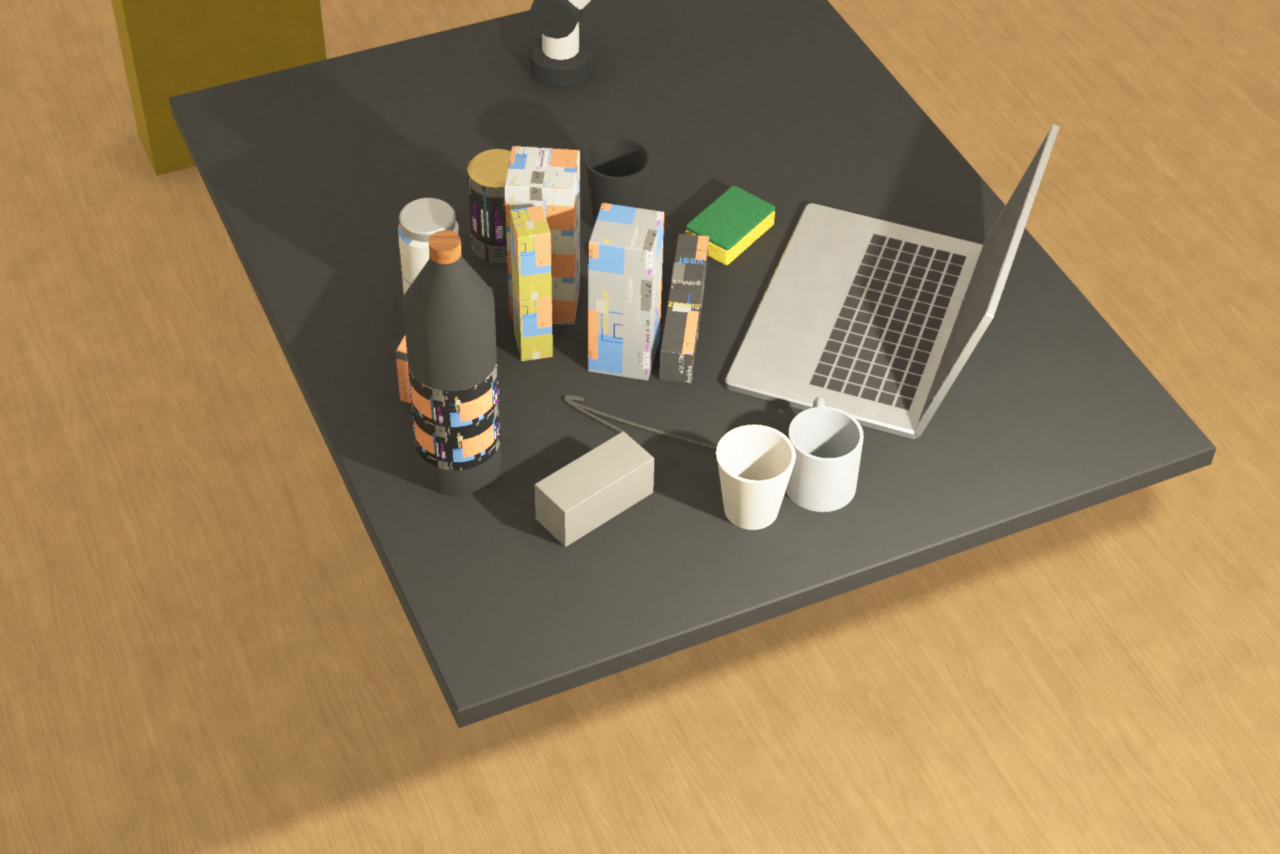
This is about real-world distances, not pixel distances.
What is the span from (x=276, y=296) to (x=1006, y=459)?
83.1 centimetres

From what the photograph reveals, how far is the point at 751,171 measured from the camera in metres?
2.47

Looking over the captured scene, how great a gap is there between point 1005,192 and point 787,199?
4.392ft

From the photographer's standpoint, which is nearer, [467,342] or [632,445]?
[467,342]

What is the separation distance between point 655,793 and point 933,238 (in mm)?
889

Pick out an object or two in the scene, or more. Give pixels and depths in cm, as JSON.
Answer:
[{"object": "laptop", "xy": [878, 312], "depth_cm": 228.3}]

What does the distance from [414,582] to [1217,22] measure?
8.619ft

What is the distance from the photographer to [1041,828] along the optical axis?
108.51 inches

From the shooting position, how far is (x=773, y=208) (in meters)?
2.38

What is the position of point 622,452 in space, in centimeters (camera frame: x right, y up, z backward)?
(-1.8, -2.6, -207.3)

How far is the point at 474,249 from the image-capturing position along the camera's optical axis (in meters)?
2.35

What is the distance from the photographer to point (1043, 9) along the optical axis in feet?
13.34

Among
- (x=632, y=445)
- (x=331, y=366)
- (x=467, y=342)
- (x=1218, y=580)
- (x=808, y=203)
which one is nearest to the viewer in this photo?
(x=467, y=342)

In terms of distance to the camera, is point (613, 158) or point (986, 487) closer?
point (986, 487)

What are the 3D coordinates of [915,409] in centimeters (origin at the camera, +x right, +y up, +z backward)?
(29.5, 1.9, -218.1)

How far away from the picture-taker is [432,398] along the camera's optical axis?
6.559ft

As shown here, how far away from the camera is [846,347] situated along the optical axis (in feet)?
7.36

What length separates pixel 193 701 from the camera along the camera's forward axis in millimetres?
2873
